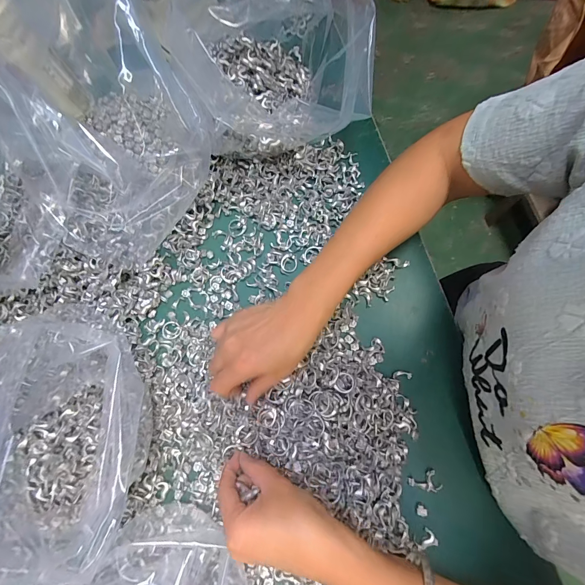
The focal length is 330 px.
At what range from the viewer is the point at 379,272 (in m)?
0.380

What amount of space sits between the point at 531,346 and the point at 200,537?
1.124ft

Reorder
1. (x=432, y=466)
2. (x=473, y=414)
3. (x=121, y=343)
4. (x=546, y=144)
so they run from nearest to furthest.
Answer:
(x=546, y=144) → (x=473, y=414) → (x=432, y=466) → (x=121, y=343)

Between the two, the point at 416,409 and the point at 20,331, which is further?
the point at 20,331

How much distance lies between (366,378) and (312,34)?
1.325 ft

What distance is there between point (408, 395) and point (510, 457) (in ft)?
0.368

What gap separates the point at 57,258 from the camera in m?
0.382

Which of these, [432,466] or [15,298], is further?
[15,298]

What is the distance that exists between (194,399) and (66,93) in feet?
1.379

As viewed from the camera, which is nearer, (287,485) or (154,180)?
(287,485)

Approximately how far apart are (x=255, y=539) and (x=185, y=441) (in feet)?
0.453

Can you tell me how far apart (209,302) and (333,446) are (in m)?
0.208

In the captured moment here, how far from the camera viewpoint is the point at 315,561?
240mm

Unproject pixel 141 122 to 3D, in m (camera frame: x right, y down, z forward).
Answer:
(-0.184, -0.207, 0.401)

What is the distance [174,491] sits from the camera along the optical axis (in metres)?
0.342

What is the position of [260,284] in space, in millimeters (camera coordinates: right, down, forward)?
(-38, -10, 391)

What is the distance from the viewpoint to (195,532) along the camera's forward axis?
32.9 cm

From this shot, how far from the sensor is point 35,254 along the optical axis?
379 millimetres

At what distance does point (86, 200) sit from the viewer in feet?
1.281

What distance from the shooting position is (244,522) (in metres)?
0.250

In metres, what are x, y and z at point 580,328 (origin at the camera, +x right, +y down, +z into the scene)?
(0.169, 0.021, 0.193)

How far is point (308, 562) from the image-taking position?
0.795 ft

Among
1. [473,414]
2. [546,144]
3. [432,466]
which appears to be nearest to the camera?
[546,144]
